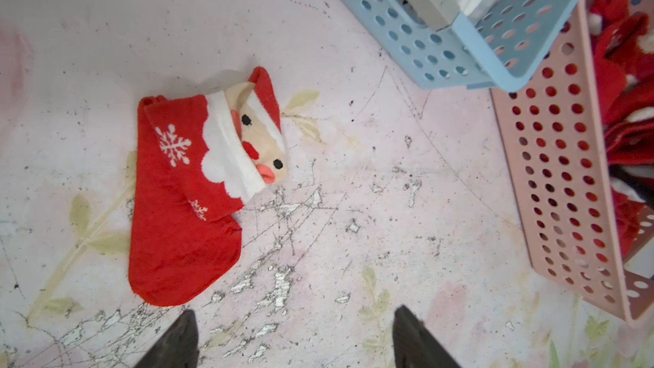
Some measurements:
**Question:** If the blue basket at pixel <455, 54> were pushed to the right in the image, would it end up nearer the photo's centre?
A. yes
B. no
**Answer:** B

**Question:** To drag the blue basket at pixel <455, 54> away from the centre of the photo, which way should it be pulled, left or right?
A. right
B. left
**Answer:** A

